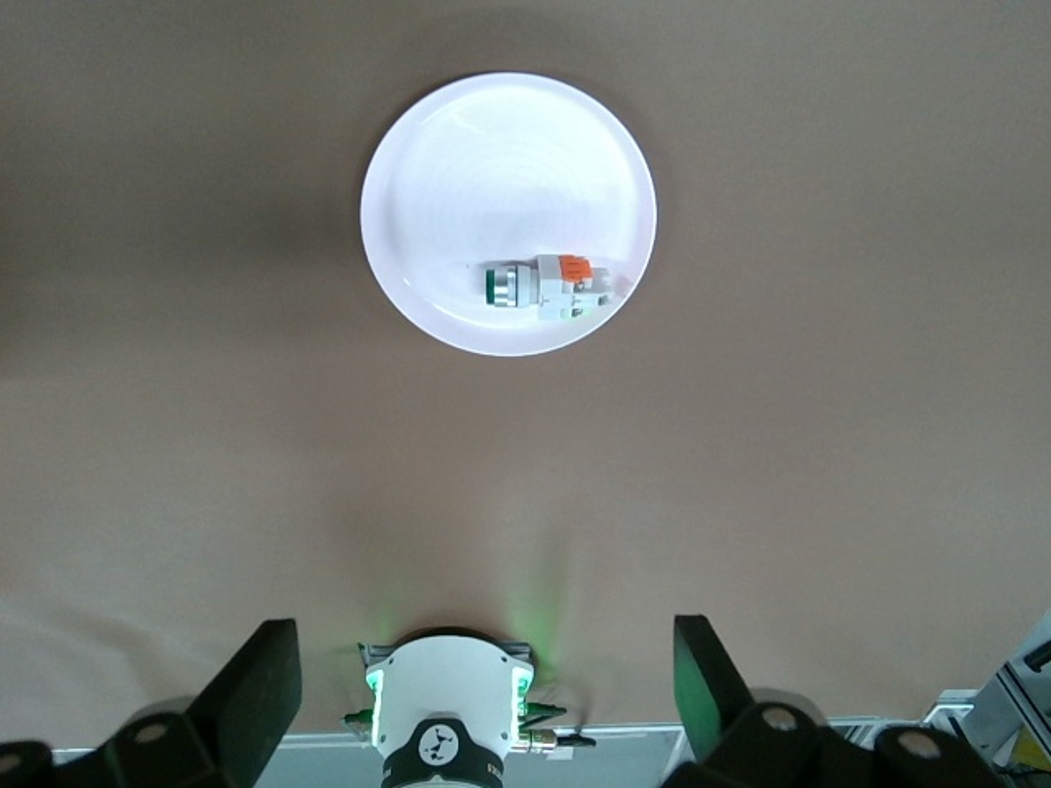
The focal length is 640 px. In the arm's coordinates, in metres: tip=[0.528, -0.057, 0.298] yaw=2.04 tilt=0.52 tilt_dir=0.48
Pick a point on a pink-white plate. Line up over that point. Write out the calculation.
Pink-white plate: pixel (491, 183)
Spot straight below the gripper: (502, 211)
Error right in the picture ≈ -0.006 m
Error up in the picture ≈ 0.019 m
Picture right, in the arm's axes = (cos(yaw), sin(yaw)) = (cos(2.04), sin(2.04)) = (-0.452, 0.892)
Picture up, in the arm's axes = (-sin(yaw), cos(yaw)) = (-0.892, -0.452)
Move = error right * picture right + error up * picture up = -0.006 * (-0.452, 0.892) + 0.019 * (-0.892, -0.452) = (-0.014, -0.014) m
Goal = tip + move = (0.528, -0.057) + (-0.014, -0.014) = (0.514, -0.071) m
Length of the move = sqrt((-0.014)^2 + (-0.014)^2) = 0.01980 m
Already lined up (within 0.02 m)? 0.01980 < 0.02, so yes
